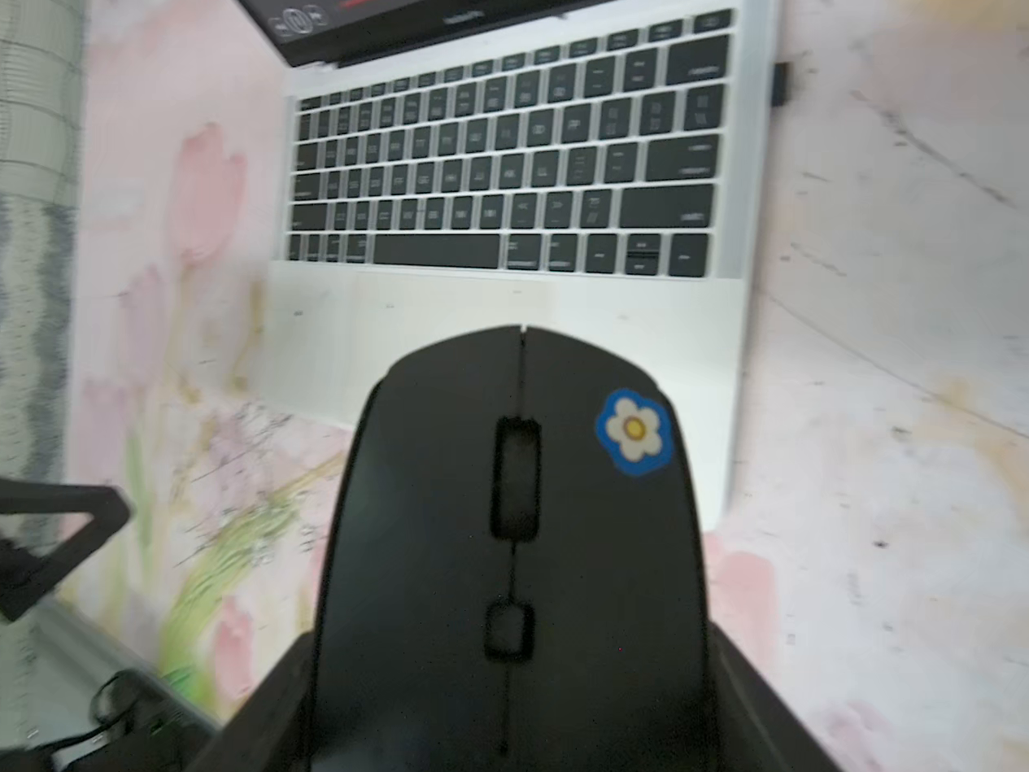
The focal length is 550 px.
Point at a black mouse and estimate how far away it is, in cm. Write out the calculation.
Location: (511, 711)
Edge pixels: (322, 584), (704, 584)
Apparent size = 704 - 322 = 382 px
Actual size ≈ 5.5 cm
Depth = focal length * actual size / apparent size = 550 * 5.5 / 382 = 7.9 cm
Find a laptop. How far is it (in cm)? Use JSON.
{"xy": [521, 26], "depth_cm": 27.0}
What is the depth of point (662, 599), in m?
0.078
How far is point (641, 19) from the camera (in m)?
0.236
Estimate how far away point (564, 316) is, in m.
0.251
